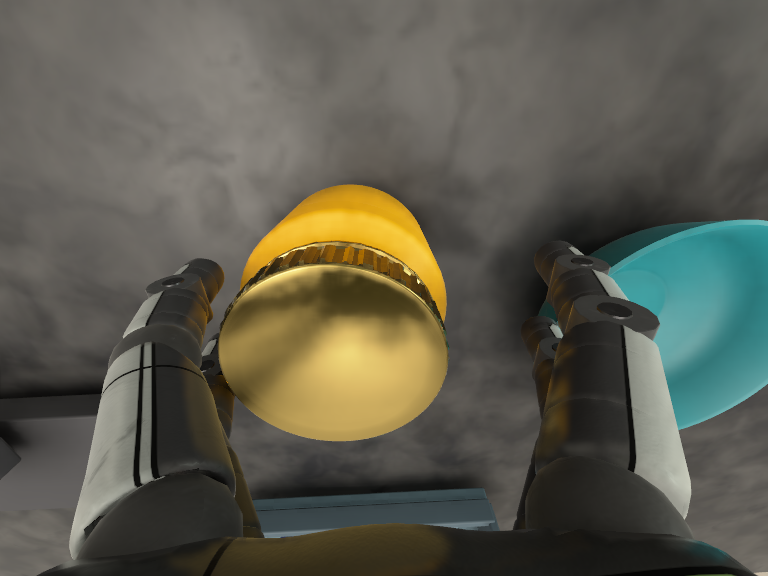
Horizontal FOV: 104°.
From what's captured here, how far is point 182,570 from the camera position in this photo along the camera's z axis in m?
0.03

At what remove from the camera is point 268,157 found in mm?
162

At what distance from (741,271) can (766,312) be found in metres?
0.03

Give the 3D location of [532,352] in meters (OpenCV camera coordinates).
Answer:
(0.064, 0.028, 0.128)

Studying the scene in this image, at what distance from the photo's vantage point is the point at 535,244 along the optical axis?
18.9 cm

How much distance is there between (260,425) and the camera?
260 mm

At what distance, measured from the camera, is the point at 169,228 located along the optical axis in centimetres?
17.8

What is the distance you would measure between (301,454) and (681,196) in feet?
1.14

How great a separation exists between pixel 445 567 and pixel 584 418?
3.3 centimetres

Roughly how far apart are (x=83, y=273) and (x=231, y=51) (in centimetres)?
16.5

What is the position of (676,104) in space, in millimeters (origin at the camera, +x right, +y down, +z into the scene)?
(152, -96, 155)

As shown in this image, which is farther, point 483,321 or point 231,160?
point 483,321

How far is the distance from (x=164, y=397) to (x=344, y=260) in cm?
5.0

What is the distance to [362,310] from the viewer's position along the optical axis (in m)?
0.09

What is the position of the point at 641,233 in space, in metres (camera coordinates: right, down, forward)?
(0.134, -0.028, 0.155)

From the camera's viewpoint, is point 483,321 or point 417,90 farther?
point 483,321

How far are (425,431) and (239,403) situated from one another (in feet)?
0.53

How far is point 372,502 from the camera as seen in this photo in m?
0.29

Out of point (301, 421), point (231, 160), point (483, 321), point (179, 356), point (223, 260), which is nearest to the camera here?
point (179, 356)

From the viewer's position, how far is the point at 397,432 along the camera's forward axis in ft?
0.88

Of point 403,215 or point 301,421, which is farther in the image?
point 403,215

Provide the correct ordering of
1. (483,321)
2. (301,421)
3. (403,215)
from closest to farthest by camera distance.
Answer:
(301,421) → (403,215) → (483,321)

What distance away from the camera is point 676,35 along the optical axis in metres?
0.14
